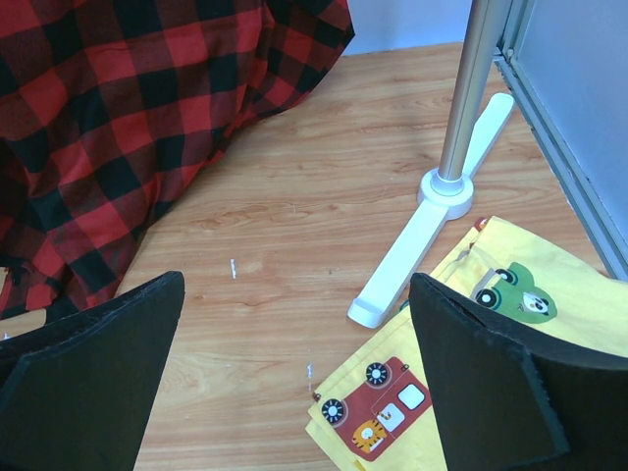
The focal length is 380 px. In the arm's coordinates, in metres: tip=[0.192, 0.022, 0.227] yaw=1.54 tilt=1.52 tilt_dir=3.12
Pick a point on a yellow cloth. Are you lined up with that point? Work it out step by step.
Yellow cloth: at (546, 288)
Where the gripper would land if lowered straight down: (336, 409)
Offset right in the image ≈ 0.199 m
Offset up in the image ≈ 0.095 m
Image right, in the arm's axes = (cos(yaw), sin(yaw)) = (cos(1.54), sin(1.54)) = (0.031, 1.000)
Image up, in the arm's axes = (-sin(yaw), cos(yaw)) = (-1.000, 0.031)
Move = offset right × image right + offset up × image up = 0.199 × (0.031, 1.000) + 0.095 × (-1.000, 0.031) = (-0.089, 0.202) m
Goal = tip + move = (0.192, 0.022) + (-0.089, 0.202) = (0.103, 0.224) m
Distance to move = √((-0.089)² + 0.202²) = 0.221 m
Lined up (within 0.02 m)? 0.221 ≥ 0.02, so no
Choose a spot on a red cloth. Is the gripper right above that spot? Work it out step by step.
Red cloth: at (125, 95)
Where the gripper would land if lowered straight down: (336, 409)
Offset right in the image ≈ -0.200 m
Offset up in the image ≈ 0.281 m
Image right, in the arm's axes = (cos(yaw), sin(yaw)) = (cos(1.54), sin(1.54)) = (0.031, 1.000)
Image up, in the arm's axes = (-sin(yaw), cos(yaw)) = (-1.000, 0.031)
Move = offset right × image right + offset up × image up = -0.200 × (0.031, 1.000) + 0.281 × (-1.000, 0.031) = (-0.287, -0.191) m
Goal = tip + move = (0.192, 0.022) + (-0.287, -0.191) = (-0.095, -0.169) m
Distance to move = √((-0.287)² + (-0.191)²) = 0.345 m
Lined up (within 0.02 m)? 0.345 ≥ 0.02, so no
